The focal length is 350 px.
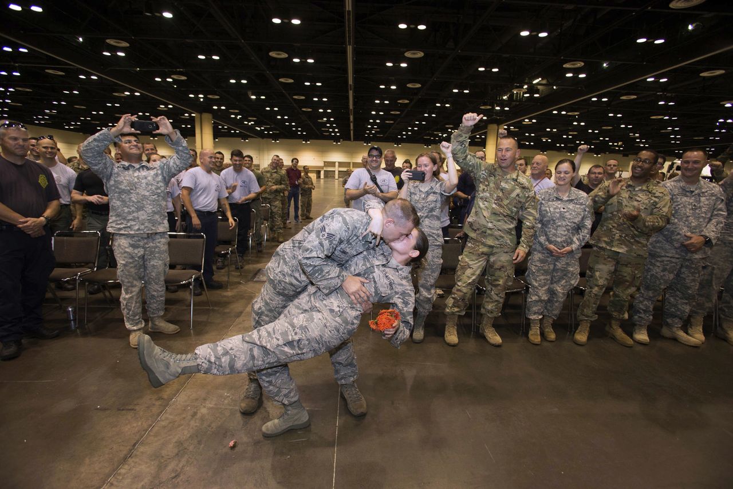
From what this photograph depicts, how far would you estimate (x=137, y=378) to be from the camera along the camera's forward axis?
2.77m

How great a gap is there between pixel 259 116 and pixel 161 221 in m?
19.6

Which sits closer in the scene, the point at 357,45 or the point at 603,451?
the point at 603,451

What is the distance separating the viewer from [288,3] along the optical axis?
7586mm

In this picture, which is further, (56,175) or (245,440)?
(56,175)

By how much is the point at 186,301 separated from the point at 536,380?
13.1 ft

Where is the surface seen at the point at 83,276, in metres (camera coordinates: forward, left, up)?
(3.54, 2.83, -0.32)

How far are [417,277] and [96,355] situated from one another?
10.1 feet

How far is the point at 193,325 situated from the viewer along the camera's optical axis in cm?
372

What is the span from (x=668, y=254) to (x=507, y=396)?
101 inches

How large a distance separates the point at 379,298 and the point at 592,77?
12612 millimetres

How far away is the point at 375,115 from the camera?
20.3 m

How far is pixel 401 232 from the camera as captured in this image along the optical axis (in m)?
1.86

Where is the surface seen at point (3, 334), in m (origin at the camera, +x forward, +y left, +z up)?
(2.93, 3.02, -0.75)

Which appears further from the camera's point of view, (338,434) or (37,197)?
(37,197)

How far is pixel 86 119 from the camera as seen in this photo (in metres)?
23.3

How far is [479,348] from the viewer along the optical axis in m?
3.53

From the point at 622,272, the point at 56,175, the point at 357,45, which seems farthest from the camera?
the point at 357,45

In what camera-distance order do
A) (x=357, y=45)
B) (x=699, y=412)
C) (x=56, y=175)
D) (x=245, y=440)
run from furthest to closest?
(x=357, y=45) → (x=56, y=175) → (x=699, y=412) → (x=245, y=440)

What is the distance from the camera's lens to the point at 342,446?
7.13 ft

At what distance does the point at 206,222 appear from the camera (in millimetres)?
4723

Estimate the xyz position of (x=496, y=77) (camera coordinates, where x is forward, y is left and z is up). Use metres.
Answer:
(11.61, -4.27, 5.48)

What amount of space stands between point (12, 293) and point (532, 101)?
52.8 feet
